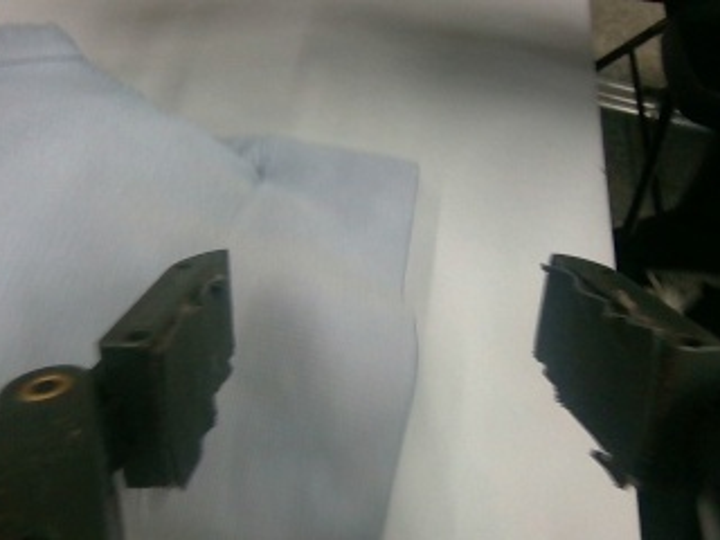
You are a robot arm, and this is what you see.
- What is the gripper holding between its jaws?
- The gripper isn't holding anything; its jaws are open.
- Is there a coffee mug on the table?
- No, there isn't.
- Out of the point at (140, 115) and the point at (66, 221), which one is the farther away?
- The point at (140, 115)
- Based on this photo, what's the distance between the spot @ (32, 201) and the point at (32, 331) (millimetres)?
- Approximately 48 millimetres
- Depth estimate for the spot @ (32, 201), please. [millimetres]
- Approximately 168 millimetres
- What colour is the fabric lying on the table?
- The fabric is a pale blue-grey.
